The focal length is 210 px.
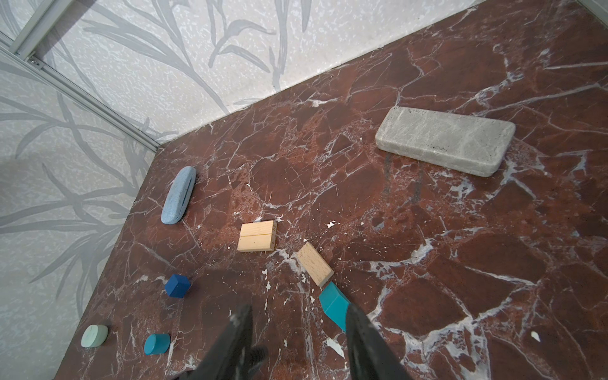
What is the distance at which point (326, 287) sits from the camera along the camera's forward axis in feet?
1.04

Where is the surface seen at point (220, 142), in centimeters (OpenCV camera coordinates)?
(-22.5, -13.8, 63.9)

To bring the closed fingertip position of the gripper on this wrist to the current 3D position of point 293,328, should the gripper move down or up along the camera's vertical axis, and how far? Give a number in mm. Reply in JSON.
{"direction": "down", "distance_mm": 136}

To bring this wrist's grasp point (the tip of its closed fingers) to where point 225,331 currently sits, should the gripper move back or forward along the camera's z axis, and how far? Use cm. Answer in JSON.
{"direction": "back", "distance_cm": 1.8}

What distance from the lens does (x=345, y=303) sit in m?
0.28

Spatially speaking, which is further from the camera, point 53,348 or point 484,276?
point 53,348

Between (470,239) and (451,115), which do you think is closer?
(470,239)

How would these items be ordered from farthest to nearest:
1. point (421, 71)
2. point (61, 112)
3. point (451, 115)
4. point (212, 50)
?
point (61, 112) > point (212, 50) > point (421, 71) > point (451, 115)

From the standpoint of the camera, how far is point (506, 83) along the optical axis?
1.070 ft

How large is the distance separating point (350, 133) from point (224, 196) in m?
0.32

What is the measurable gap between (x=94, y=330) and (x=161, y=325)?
0.642 ft

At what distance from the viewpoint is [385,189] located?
0.34 meters

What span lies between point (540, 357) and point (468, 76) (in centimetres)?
36.8

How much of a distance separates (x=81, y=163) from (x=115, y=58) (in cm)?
33.3

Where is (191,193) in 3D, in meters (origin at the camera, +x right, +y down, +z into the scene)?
(-0.288, 0.006, 0.590)

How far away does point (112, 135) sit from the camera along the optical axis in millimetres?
777

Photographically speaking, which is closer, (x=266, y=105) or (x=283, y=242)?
(x=283, y=242)

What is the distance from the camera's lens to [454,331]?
0.23 metres

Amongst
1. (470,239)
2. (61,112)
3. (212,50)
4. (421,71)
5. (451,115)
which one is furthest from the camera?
(61,112)

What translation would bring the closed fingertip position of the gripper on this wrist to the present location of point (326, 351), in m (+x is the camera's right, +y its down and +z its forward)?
(0.040, 0.146, 0.187)

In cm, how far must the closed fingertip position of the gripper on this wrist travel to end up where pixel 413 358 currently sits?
23.2

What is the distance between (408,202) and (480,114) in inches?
6.63

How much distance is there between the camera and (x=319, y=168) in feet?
1.38

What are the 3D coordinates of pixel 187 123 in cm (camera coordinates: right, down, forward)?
(-39.7, -23.2, 78.5)

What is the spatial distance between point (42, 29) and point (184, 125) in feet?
1.23

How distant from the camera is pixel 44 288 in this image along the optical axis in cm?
58.3

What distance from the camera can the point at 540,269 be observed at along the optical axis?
0.737 feet
